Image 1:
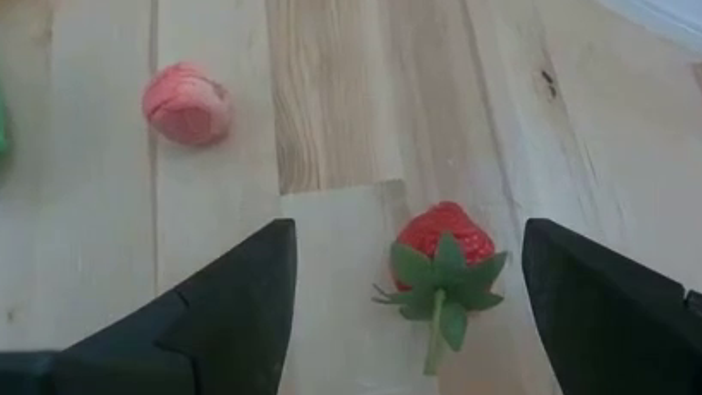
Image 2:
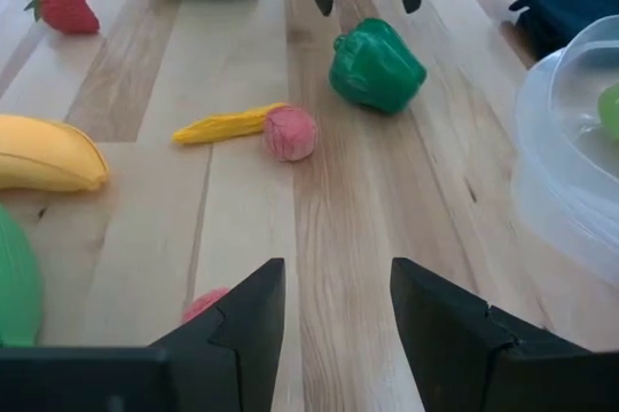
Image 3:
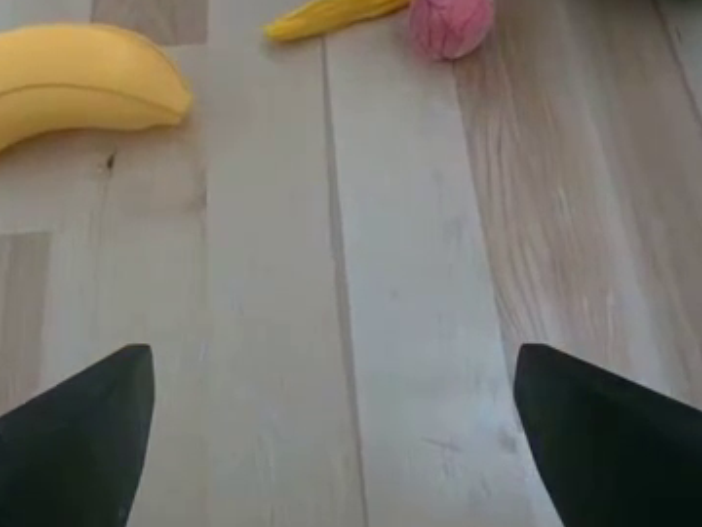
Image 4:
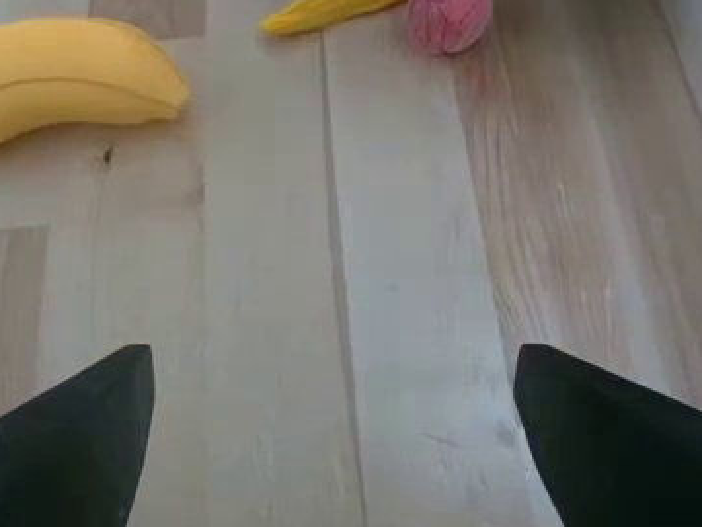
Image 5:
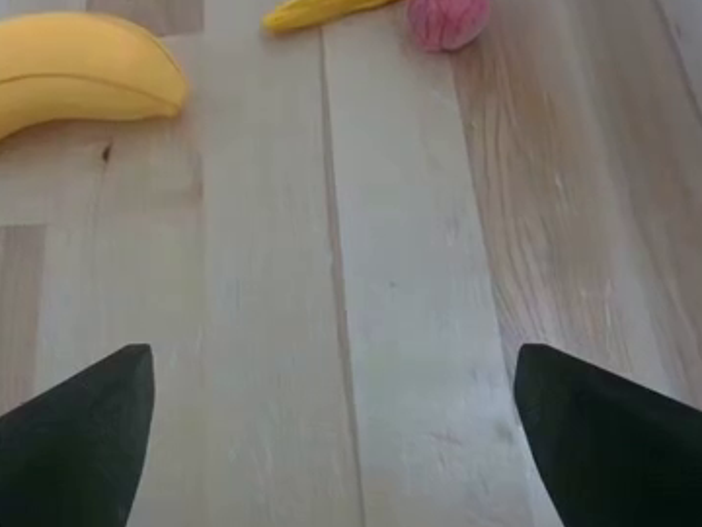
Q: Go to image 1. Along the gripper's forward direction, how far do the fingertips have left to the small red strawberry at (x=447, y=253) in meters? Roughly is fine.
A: Roughly 0.04 m.
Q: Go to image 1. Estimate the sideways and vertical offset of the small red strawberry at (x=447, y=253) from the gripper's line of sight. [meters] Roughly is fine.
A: 0.01 m to the right and 0.03 m down.
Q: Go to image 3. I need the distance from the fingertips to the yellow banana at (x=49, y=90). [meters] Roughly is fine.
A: Close to 0.14 m.
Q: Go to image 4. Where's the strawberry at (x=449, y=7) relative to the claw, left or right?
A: Going by the photo, right.
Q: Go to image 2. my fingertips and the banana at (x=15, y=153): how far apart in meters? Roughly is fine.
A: About 0.15 m straight-line.
